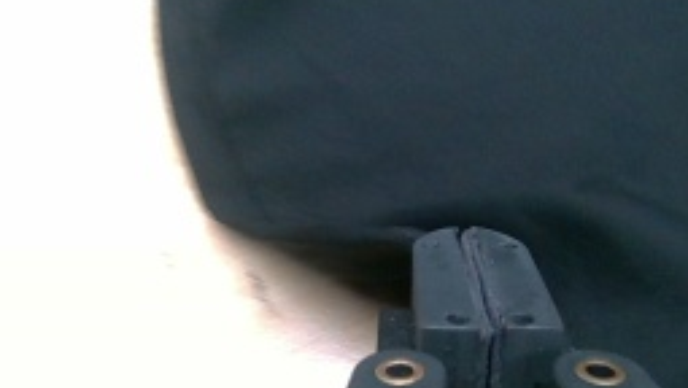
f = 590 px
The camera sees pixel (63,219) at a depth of 18.0 cm.
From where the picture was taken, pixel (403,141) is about 18.8 cm away.
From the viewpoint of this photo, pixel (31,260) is 17.3 cm away.
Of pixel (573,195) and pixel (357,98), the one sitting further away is pixel (357,98).
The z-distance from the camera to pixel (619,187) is 17.0 cm.
